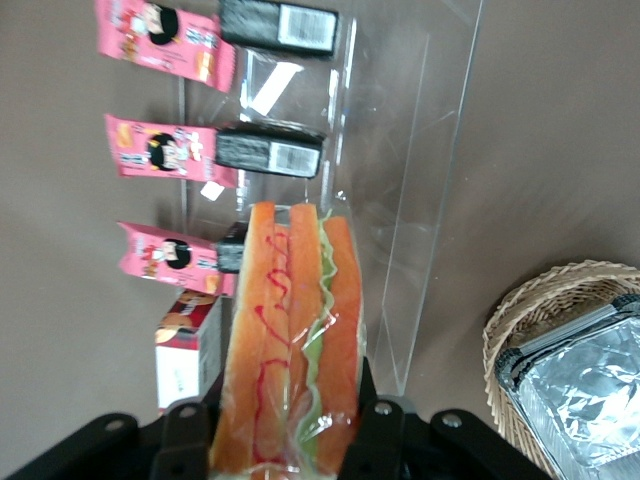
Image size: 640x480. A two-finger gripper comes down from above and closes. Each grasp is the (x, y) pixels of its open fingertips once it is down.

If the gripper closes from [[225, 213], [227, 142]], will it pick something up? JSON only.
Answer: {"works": false, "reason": "finger_hits_object"}

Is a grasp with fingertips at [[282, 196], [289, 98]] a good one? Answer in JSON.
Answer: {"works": true}

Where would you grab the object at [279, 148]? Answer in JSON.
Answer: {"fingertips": [[271, 181], [279, 111]]}

